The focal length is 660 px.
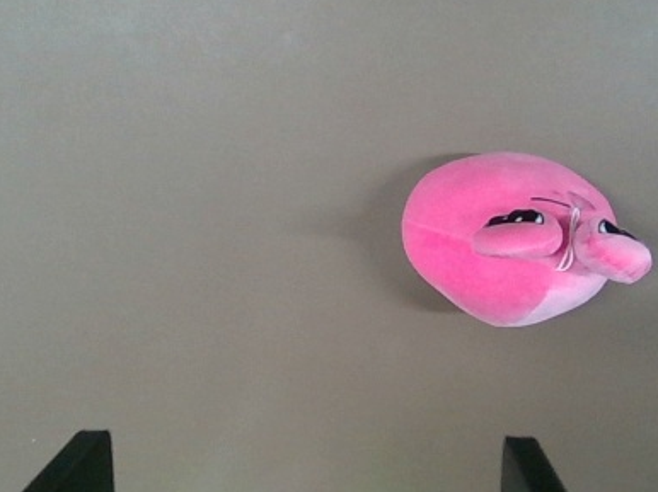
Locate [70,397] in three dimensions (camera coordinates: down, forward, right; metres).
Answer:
(0.160, 0.706, -0.272)

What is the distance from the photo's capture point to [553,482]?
5.10 inches

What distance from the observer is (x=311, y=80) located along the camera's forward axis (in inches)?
24.09

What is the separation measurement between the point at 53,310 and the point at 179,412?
0.167 meters

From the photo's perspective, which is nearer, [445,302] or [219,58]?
[219,58]

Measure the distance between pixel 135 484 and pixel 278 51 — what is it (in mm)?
482

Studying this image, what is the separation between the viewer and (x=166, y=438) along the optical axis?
0.710 meters

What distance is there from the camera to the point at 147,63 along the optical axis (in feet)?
2.029

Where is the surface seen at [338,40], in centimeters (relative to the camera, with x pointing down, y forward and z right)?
(-18.9, 60.1, 0.9)

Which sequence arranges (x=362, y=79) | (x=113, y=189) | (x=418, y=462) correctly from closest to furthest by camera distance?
(x=362, y=79) → (x=113, y=189) → (x=418, y=462)

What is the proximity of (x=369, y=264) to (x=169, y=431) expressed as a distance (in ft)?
0.917

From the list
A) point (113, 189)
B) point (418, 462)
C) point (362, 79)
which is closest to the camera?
point (362, 79)

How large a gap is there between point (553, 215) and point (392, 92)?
0.200 m

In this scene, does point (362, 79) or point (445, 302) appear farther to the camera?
point (445, 302)

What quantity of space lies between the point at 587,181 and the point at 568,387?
223mm

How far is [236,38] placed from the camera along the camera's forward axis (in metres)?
0.607

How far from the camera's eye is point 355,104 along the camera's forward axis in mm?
614

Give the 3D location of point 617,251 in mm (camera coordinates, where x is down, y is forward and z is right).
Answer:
(4, 452, 201)

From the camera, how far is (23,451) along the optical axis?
0.726 meters

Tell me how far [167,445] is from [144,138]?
0.324 meters

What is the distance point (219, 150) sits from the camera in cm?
63.3

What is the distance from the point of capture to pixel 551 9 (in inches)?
22.89
